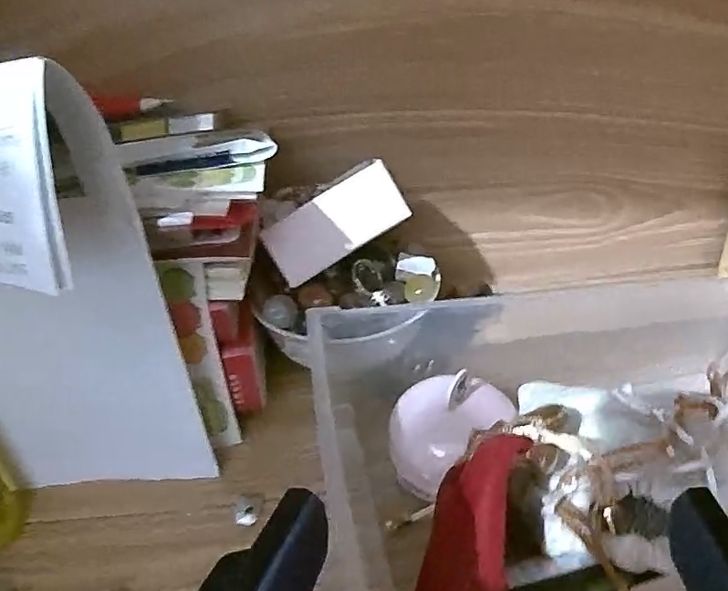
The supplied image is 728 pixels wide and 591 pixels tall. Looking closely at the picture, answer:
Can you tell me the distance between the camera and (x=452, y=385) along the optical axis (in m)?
0.234

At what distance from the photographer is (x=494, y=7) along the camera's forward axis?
295 millimetres

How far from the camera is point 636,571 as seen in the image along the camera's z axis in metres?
0.159

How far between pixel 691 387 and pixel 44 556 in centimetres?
38.9

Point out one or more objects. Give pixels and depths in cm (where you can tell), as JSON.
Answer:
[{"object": "pink round case", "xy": [436, 418], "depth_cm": 24.0}, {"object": "clear plastic bin", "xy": [354, 454]}, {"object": "red velvet pouch", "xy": [473, 545], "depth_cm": 15.0}]

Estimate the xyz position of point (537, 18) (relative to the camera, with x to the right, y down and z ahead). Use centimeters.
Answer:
(9.5, -17.1, 30.1)

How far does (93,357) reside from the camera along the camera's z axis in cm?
22.7

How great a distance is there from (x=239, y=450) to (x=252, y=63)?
0.211 m

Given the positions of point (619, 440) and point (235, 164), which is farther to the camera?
point (235, 164)

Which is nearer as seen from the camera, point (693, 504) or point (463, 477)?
point (693, 504)

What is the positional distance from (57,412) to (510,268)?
1.014ft

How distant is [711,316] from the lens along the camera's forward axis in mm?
287

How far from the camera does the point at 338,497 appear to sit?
16.9cm

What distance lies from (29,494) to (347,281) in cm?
22.0

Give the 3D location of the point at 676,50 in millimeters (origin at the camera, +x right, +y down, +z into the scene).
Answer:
(201, -176, 315)

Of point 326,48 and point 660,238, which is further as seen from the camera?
point 660,238

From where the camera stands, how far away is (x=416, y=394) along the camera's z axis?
0.254m

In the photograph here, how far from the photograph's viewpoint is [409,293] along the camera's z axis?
0.979 feet
